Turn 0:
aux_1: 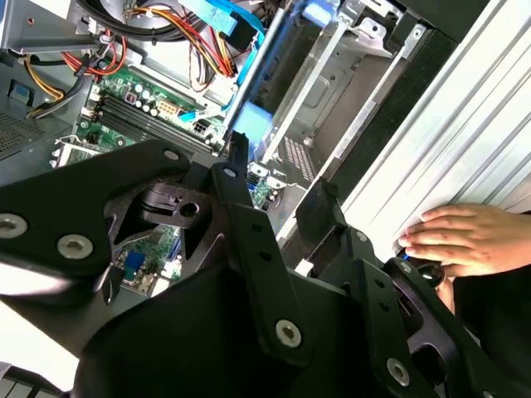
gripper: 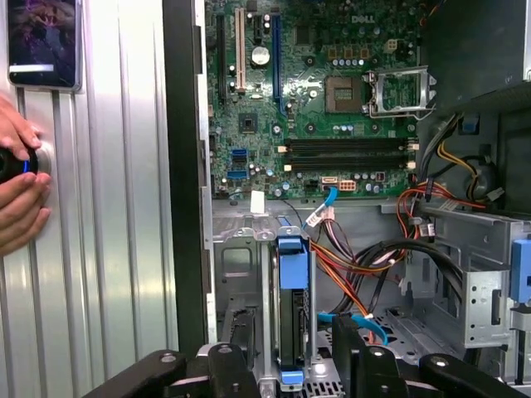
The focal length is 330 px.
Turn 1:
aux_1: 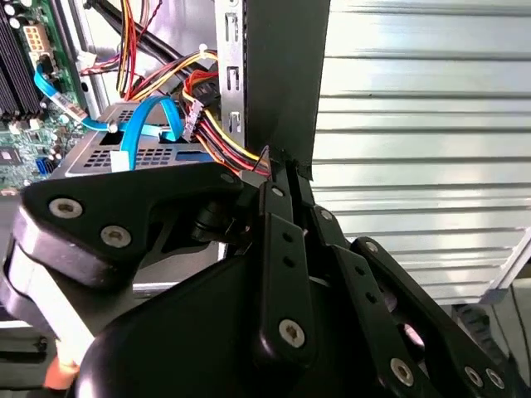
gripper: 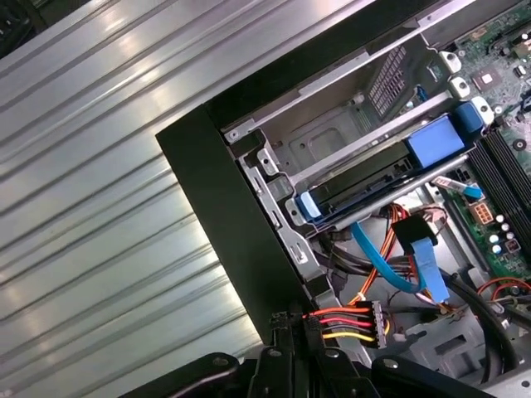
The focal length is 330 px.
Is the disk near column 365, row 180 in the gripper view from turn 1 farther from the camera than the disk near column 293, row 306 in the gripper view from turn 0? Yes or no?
No.
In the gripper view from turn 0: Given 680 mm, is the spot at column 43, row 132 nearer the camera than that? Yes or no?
Yes.
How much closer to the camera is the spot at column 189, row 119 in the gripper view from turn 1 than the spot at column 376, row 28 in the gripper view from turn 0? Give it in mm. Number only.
172
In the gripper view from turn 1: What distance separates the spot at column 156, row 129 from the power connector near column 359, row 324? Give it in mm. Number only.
312
